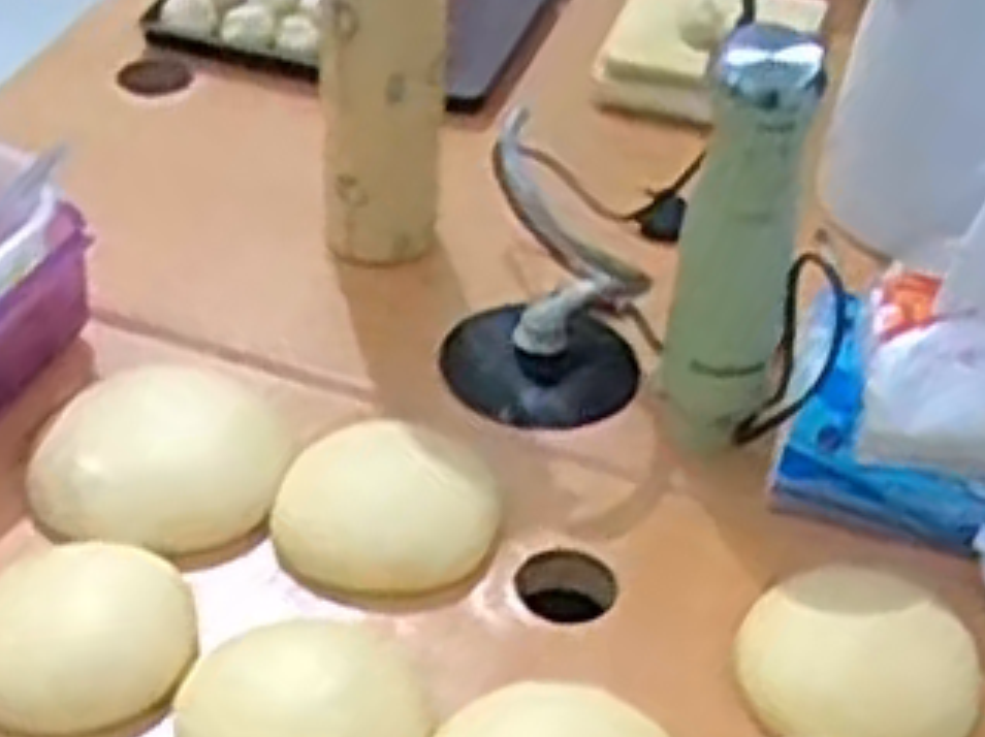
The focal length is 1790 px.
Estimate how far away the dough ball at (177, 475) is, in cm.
86.2
